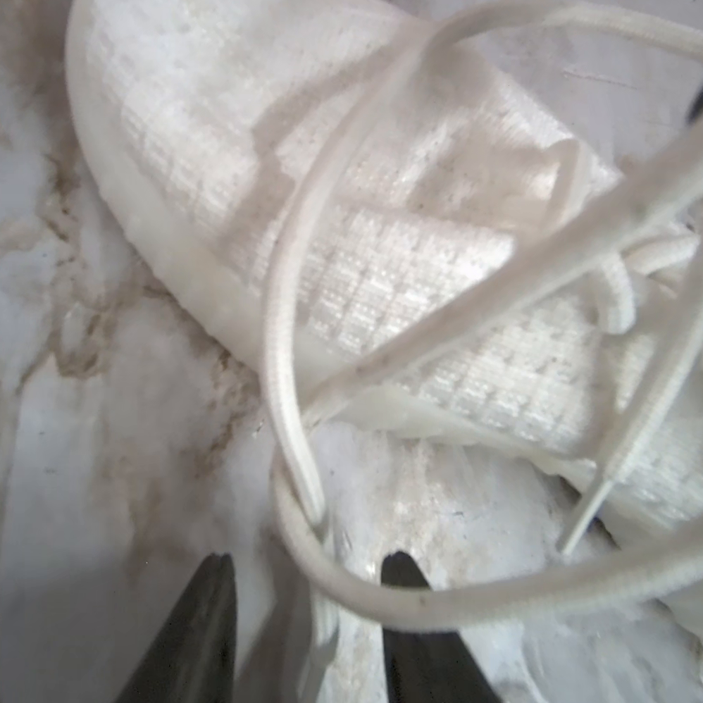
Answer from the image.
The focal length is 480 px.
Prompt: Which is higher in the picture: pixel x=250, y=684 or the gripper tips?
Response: The gripper tips.

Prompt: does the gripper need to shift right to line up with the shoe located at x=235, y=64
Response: No.

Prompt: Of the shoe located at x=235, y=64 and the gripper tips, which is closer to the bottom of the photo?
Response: The gripper tips.

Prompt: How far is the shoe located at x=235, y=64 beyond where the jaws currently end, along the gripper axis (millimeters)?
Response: Roughly 33 mm.

